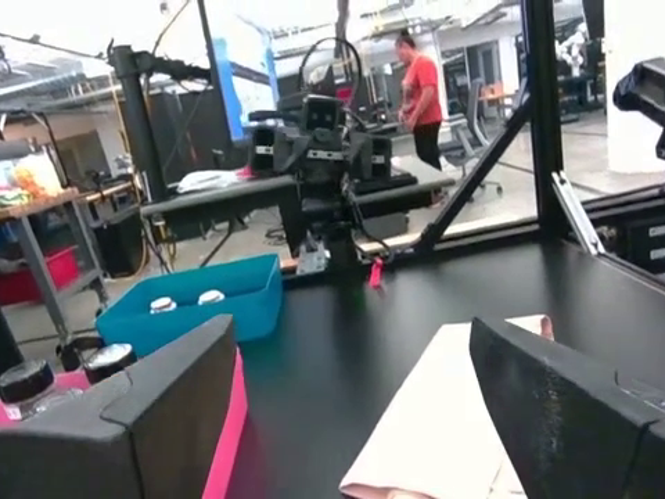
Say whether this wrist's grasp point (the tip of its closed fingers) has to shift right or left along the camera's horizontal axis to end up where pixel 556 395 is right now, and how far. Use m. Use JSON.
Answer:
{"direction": "right", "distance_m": 0.032}

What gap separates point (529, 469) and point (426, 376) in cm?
36.5

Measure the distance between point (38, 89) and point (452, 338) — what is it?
5.404 metres

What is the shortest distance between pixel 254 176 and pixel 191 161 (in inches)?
9.28

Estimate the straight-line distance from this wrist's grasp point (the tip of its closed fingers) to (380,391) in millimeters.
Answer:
358

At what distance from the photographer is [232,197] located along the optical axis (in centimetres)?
112.9

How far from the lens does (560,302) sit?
546 millimetres

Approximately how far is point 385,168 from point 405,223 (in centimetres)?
55.4

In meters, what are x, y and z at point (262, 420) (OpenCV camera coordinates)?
(-0.069, 0.168, 0.437)

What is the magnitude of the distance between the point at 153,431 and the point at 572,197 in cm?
78.7

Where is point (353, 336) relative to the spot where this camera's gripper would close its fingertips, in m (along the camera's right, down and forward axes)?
(0.021, 0.089, 0.458)

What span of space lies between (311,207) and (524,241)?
1.192ft

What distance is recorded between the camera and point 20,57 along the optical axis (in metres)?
4.309

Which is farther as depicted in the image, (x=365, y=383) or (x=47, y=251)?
(x=47, y=251)

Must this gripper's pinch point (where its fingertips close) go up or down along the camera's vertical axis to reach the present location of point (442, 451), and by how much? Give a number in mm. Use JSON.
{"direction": "down", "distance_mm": 131}

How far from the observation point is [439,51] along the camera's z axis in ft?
12.297

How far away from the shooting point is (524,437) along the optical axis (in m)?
0.085

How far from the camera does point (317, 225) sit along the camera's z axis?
776 mm

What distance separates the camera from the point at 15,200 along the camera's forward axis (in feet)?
8.714

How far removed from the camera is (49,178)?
295.7cm

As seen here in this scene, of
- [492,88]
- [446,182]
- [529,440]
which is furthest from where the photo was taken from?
[492,88]

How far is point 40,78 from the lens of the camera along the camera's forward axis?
441.0 cm

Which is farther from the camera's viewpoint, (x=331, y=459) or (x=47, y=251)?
(x=47, y=251)

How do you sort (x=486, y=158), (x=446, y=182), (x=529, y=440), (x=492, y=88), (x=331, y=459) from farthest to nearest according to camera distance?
1. (x=492, y=88)
2. (x=446, y=182)
3. (x=486, y=158)
4. (x=331, y=459)
5. (x=529, y=440)

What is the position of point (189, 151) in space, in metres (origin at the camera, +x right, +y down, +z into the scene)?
(-0.423, -0.287, 1.306)

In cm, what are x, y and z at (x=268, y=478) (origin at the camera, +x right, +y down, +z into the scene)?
(-5.2, 18.6, 35.8)

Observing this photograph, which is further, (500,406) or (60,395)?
(60,395)
